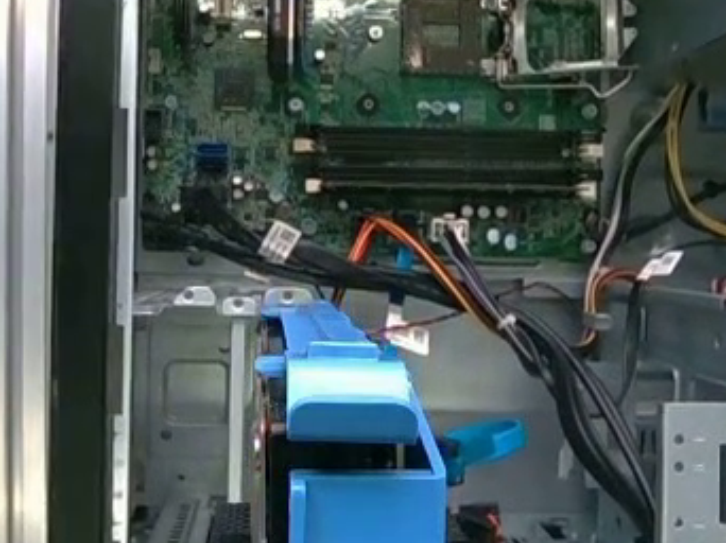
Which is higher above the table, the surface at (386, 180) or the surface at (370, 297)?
The surface at (370, 297).
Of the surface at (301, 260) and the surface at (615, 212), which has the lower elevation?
The surface at (615, 212).
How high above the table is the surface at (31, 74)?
0.0 inches.
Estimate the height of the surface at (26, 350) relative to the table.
0.0 inches.
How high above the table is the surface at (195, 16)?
0.8 inches.
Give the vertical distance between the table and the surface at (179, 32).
0.7 inches.
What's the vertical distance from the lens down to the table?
18.2 inches.
